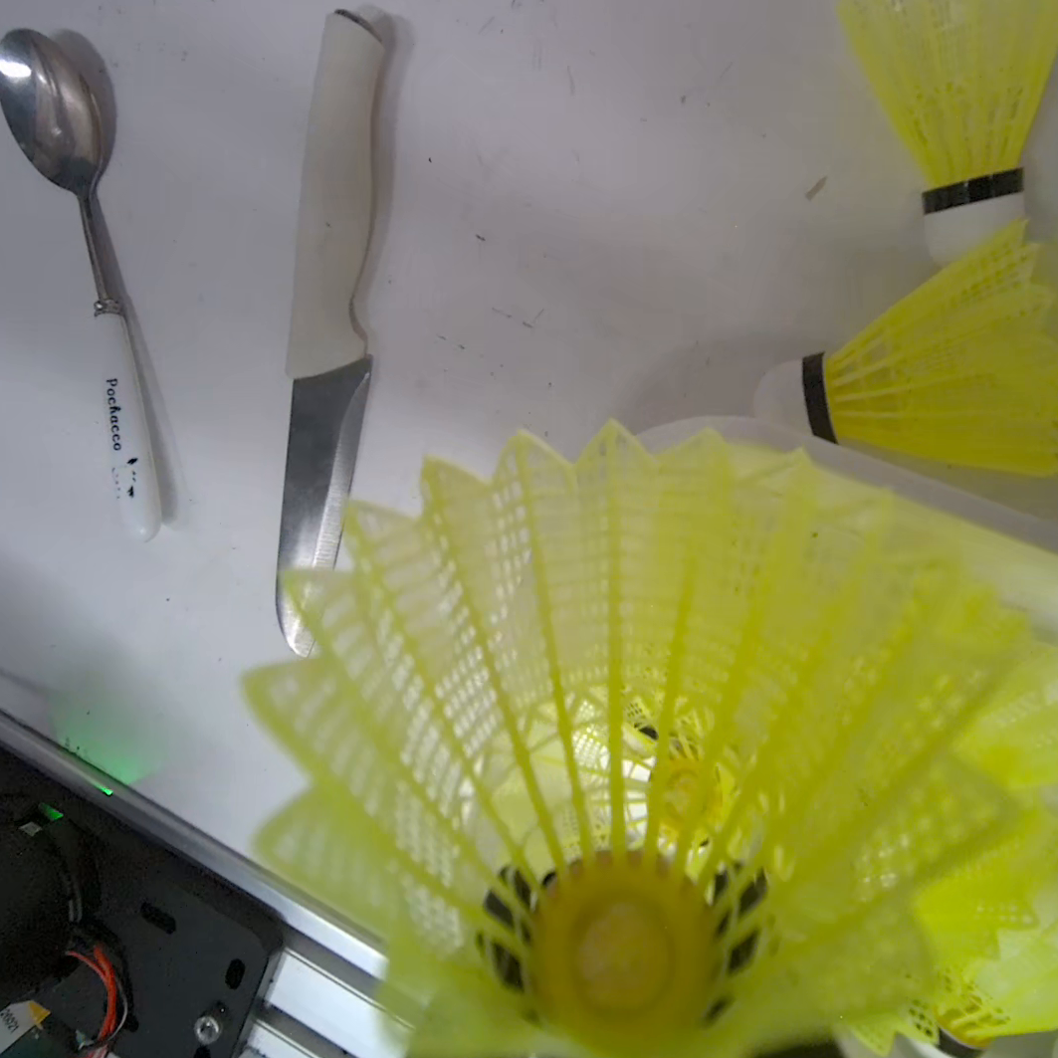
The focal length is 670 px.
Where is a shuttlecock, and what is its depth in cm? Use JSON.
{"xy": [952, 11], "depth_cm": 19.8}
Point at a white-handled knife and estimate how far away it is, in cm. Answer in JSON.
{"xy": [328, 363], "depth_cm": 23.0}
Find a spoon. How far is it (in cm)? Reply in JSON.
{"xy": [50, 110], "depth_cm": 23.6}
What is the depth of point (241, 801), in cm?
25.1
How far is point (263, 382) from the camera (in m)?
0.24
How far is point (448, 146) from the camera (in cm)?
22.7
